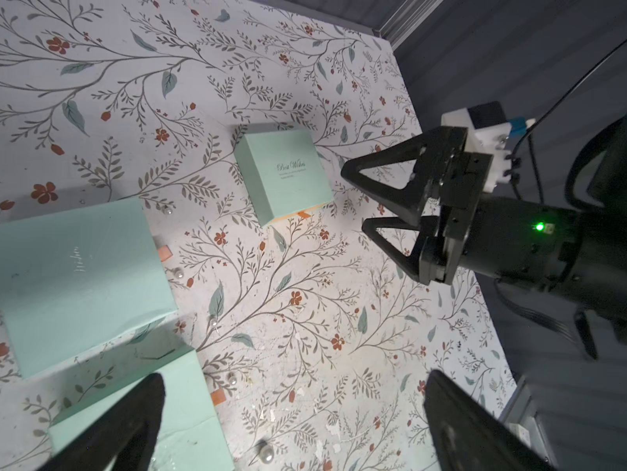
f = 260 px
camera proximity the point at [591, 202] vs the earrings seen at [179, 272] = the point at [591, 202]
Euclidean the earrings seen at [179, 272]–the point at [41, 330] = 4 inches
camera depth of the point at [78, 269] = 7 inches
shallower of the point at [540, 41] and the point at [535, 210] = the point at [535, 210]
nearest pick (the point at [41, 330], the point at [29, 131]) = the point at [41, 330]
viewer distance to the point at [522, 126] = 9 inches
